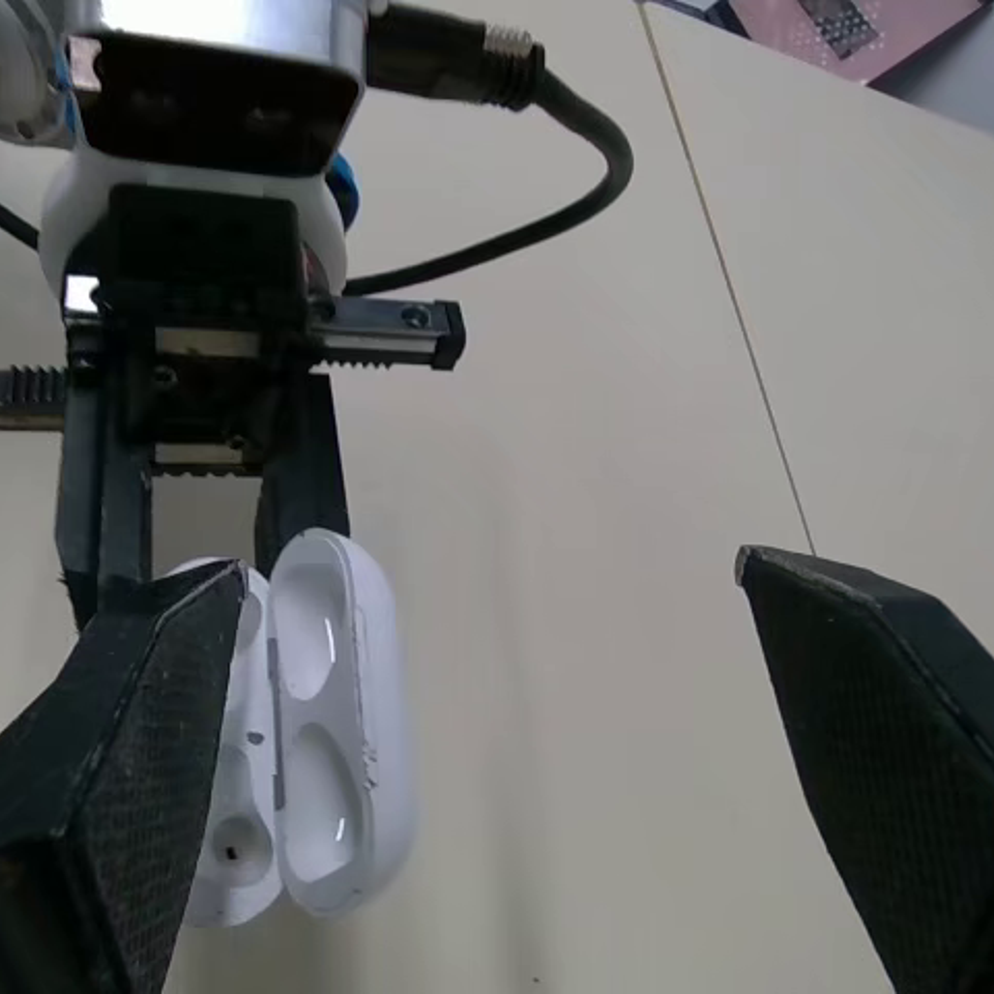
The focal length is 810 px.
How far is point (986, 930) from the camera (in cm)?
6.1
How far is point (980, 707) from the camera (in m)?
0.06
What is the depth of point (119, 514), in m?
0.13
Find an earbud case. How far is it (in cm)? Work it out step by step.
Location: (311, 816)
Opposite edges: (294, 900), (359, 547)
Size in the image = √((359 − 294)² + (900 − 547)²) = 359 px
True size ≈ 4.4 cm
Depth = focal length × true size / size in the image = 810 × 4.4 / 359 = 9.9 cm
